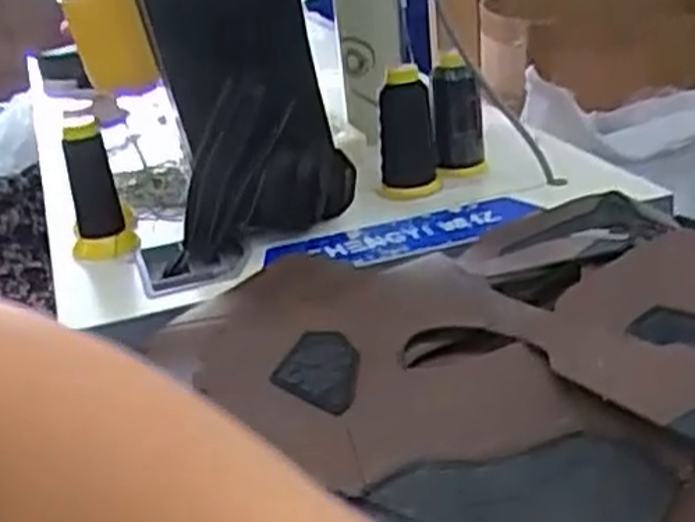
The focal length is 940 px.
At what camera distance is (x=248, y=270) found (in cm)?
74.8

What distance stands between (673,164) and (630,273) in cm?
134.0

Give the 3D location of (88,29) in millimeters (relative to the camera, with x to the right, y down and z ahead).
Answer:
(-225, -200, 816)

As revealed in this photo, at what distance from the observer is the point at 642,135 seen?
6.021 ft

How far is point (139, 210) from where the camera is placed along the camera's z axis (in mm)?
881

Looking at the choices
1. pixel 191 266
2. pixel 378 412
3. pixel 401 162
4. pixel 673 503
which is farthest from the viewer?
pixel 401 162

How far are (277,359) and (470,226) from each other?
27.3 cm

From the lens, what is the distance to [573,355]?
522mm

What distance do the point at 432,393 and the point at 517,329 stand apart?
63 millimetres

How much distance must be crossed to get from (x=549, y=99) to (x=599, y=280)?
127.5 cm

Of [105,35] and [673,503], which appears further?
[105,35]

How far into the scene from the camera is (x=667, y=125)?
186.0 cm

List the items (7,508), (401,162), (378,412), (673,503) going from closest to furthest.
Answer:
(7,508)
(673,503)
(378,412)
(401,162)

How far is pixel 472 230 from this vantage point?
799 millimetres

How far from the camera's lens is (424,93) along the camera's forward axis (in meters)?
0.844

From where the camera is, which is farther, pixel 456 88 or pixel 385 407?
pixel 456 88

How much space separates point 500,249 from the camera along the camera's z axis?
0.680 m

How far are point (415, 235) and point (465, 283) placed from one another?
18.0 cm

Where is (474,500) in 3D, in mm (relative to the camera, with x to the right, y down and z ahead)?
(65, 122, 474)

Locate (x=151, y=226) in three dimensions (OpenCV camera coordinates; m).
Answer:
(-0.181, -0.032, 0.862)

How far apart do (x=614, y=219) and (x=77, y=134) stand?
44.3cm

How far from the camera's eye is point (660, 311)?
0.537 metres

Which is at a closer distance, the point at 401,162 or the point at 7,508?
the point at 7,508
